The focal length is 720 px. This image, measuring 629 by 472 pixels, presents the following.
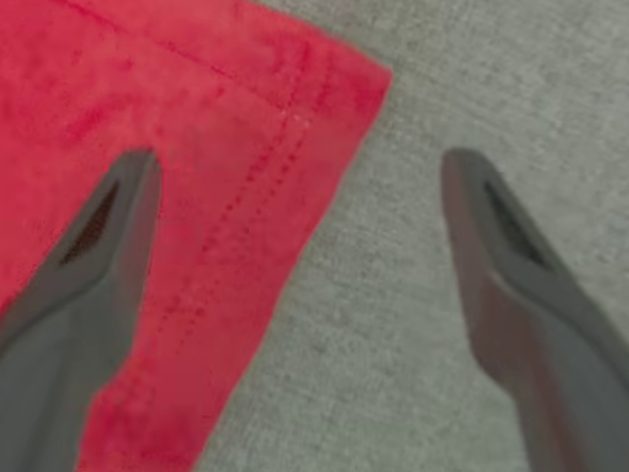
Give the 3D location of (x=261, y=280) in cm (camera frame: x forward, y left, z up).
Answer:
(14.5, 1.1, -0.8)

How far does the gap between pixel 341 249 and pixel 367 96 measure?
0.032m

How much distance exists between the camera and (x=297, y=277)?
14.8cm

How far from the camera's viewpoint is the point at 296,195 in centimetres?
14.1

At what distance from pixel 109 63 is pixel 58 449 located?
82mm

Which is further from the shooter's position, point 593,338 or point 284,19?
point 284,19

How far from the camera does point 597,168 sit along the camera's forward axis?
153 mm

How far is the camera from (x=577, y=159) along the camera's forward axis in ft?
0.498

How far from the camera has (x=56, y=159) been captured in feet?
0.440

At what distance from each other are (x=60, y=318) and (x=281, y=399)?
83mm

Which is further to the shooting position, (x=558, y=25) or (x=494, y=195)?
(x=558, y=25)

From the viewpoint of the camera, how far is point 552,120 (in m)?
0.149

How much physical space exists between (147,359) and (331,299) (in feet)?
0.127

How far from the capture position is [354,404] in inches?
6.15

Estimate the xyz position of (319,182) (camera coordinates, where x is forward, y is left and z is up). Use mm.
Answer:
(141, -1, 11)

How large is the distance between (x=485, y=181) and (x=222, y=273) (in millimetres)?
64

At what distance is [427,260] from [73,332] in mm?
88

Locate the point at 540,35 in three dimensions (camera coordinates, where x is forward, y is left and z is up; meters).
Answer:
(0.145, -0.047, 0.042)

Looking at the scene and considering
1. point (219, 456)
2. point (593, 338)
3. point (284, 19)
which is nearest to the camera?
point (593, 338)

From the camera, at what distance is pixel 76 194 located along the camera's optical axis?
0.136 meters

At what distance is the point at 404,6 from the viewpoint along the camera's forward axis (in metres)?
0.140

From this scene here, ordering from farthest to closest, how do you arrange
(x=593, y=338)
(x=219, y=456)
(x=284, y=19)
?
(x=219, y=456) > (x=284, y=19) > (x=593, y=338)
